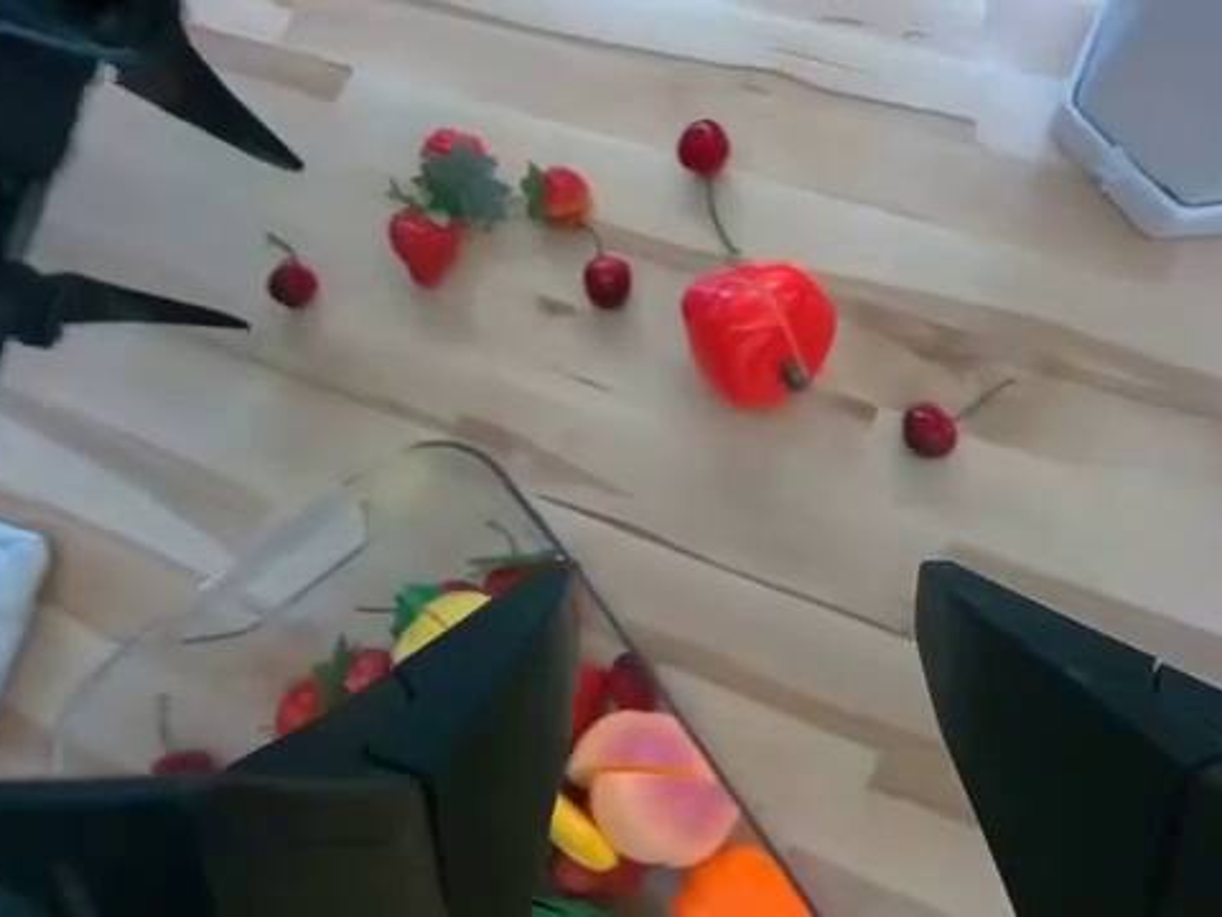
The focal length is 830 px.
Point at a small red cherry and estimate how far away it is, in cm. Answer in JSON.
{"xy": [607, 278], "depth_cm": 36.5}
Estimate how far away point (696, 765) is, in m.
0.281
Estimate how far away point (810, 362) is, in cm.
32.9
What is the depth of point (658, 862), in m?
0.284
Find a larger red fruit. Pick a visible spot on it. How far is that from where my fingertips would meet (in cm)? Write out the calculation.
Where the fingertips would meet: pixel (772, 594), depth ≈ 10.9 cm
Larger red fruit: pixel (759, 314), depth ≈ 31.7 cm
Ahead = object depth − fingertip depth = 31.7 − 10.9 = 20.8 cm
Right of the fingertips ≈ 1.5 cm
Down from the fingertips ≈ -7.1 cm
Straight-line distance = √(ahead² + right² + down²) = √(20.8² + 1.5² + (-7.1)²) = 22.0 cm
